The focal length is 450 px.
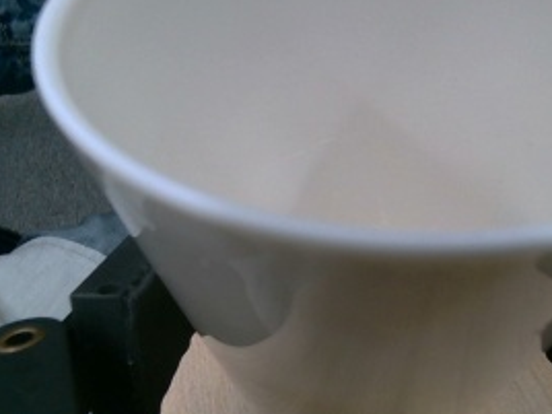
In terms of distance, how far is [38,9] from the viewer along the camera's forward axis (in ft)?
0.843

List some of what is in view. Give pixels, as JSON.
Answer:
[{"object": "cup", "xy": [396, 157]}]

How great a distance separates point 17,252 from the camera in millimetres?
269

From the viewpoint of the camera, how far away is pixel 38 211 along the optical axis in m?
1.024

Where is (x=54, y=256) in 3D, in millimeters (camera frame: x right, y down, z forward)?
(-118, 26, 251)

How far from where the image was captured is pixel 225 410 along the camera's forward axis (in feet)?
0.431

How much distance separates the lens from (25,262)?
0.254 m

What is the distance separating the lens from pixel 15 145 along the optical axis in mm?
1168

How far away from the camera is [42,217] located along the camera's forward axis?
1.012m

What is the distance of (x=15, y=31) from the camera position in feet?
0.850
